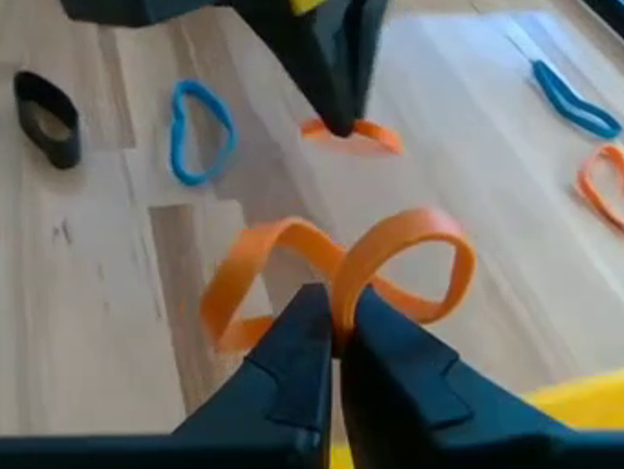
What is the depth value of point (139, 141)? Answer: about 298 millimeters
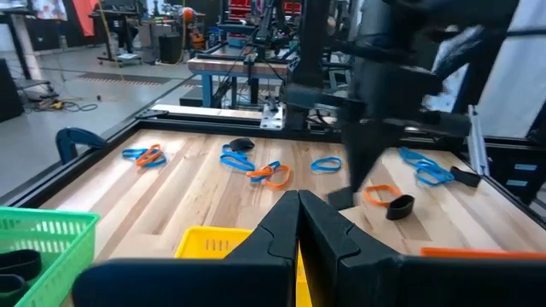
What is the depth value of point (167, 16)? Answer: about 4683 millimeters
